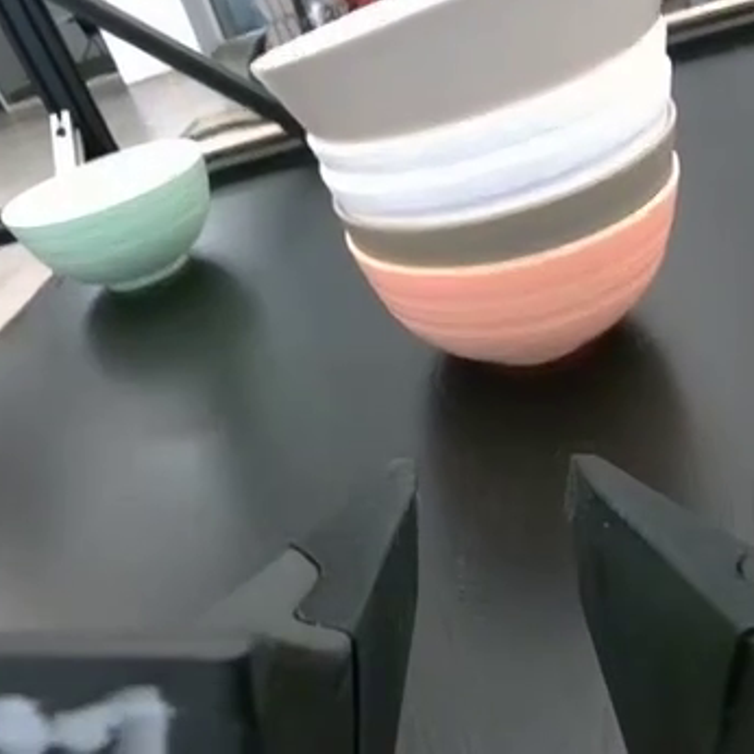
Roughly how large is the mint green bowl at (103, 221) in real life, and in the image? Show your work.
Physical span ~ 12.8 cm
Edge pixels: (36, 256), (208, 188)
Apparent span = sqrt((208 - 36)**2 + (256 - 188)**2) = 185 px
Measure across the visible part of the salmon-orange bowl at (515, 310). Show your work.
Physical span ~ 11.3 cm
Edge pixels: (394, 313), (664, 246)
Apparent span = sqrt((664 - 394)**2 + (313 - 246)**2) = 278 px
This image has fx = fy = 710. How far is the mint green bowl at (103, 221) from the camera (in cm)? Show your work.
Depth = focal length * physical span / apparent span = 710 * 12.8 / 185 = 49.1 cm
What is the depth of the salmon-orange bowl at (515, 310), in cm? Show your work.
Depth = focal length * physical span / apparent span = 710 * 11.3 / 278 = 28.9 cm
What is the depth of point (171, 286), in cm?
53.3
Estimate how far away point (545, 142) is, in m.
0.234
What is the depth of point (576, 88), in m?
0.224
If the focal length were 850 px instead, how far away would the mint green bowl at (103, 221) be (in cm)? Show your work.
Depth = focal length * physical span / apparent span = 850 * 12.8 / 185 = 58.8 cm
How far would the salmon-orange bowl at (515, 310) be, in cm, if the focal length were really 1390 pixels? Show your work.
Depth = focal length * physical span / apparent span = 1390 * 11.3 / 278 = 56.5 cm
